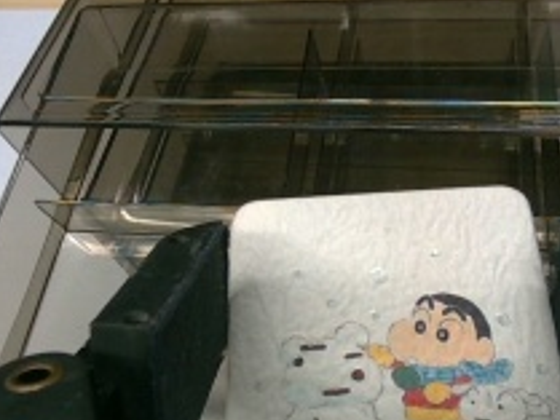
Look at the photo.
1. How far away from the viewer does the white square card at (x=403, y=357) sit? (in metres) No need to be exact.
0.08 m
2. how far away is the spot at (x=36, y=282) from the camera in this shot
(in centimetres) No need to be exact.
17 cm
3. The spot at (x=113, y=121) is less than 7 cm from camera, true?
No
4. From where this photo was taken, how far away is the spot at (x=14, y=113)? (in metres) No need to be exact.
0.17 m
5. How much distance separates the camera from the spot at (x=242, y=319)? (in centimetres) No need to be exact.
9 cm
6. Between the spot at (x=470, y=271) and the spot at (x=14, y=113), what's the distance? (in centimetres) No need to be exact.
13 cm
